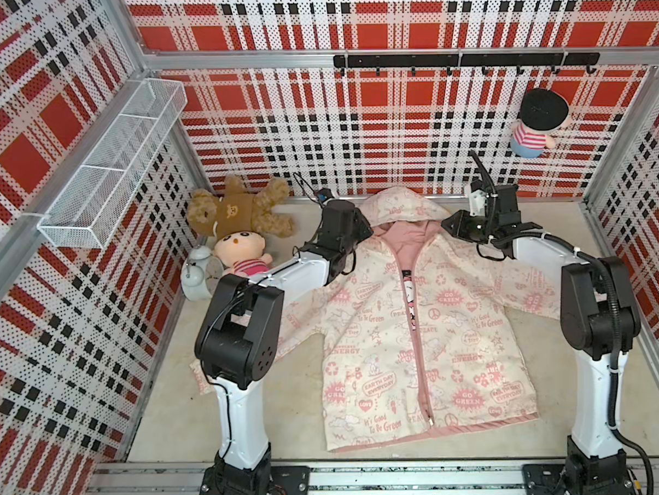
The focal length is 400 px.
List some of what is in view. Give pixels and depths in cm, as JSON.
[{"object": "blue striped hanging doll", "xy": [542, 110], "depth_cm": 94.0}, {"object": "black hook rail", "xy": [413, 62], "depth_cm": 90.4}, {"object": "white wire mesh basket", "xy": [86, 213], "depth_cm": 69.5}, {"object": "brown teddy bear", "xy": [237, 209], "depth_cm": 109.1}]
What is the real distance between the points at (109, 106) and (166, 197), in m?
0.279
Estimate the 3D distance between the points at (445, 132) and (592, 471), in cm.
83.3
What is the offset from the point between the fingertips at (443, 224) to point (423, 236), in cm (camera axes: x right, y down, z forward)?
-4.4, 3.1, 10.0
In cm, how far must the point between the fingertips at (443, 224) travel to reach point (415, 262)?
12.7
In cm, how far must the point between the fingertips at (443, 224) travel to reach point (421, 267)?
13.1
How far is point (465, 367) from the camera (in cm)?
89.8
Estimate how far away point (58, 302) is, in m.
0.694
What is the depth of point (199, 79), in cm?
97.0
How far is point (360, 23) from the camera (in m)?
0.872
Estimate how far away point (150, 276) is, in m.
0.967
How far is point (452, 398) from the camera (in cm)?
85.7
